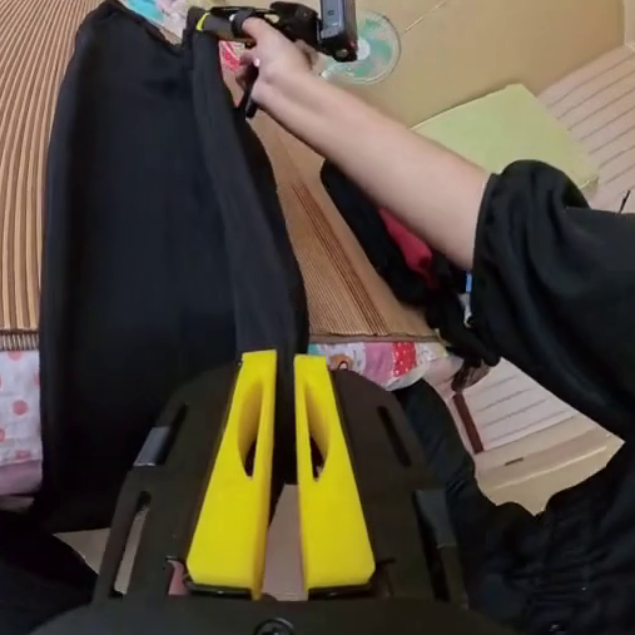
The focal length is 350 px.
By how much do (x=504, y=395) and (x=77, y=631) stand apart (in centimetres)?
321.9

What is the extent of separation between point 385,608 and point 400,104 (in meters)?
2.606

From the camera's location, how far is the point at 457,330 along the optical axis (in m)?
0.811

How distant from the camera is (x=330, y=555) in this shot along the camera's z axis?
0.197 ft

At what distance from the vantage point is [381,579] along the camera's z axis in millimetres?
57

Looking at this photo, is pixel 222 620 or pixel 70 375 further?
pixel 70 375

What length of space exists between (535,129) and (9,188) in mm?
2833

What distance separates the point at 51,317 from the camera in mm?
178

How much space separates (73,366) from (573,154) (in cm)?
284.1

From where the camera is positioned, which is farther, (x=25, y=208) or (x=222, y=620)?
(x=25, y=208)

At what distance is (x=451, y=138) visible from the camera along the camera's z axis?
228.4 centimetres

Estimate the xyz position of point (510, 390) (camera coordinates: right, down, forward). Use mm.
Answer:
(1628, 564, 2719)

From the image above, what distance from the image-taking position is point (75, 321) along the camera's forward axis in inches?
7.60

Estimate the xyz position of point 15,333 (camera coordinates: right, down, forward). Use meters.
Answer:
(-0.179, 0.004, 0.166)

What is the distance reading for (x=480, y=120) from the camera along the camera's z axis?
2.218 meters

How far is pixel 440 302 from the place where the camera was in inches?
32.68

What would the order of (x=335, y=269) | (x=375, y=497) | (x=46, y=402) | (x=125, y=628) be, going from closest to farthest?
(x=125, y=628)
(x=375, y=497)
(x=46, y=402)
(x=335, y=269)
